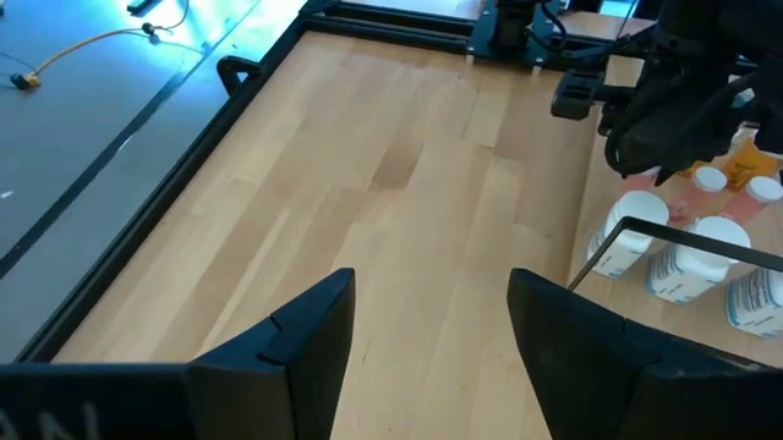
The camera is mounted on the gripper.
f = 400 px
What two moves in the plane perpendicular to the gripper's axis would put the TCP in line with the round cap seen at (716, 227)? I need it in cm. 25.0cm right, 5.6cm down
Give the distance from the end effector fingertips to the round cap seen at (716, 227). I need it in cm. 32.6cm
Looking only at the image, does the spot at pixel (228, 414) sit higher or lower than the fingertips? lower
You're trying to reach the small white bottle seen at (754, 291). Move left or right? right
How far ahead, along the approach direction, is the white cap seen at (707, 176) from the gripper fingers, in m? 0.269m
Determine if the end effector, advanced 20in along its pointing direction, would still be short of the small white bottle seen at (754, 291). no
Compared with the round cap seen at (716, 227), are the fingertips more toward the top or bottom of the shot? bottom
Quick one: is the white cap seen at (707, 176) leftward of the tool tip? no
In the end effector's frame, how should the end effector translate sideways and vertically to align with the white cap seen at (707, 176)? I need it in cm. 28.5cm right, 2.9cm down
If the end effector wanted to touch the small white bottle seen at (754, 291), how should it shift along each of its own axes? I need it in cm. 29.3cm right, 11.2cm down, 19.7cm forward
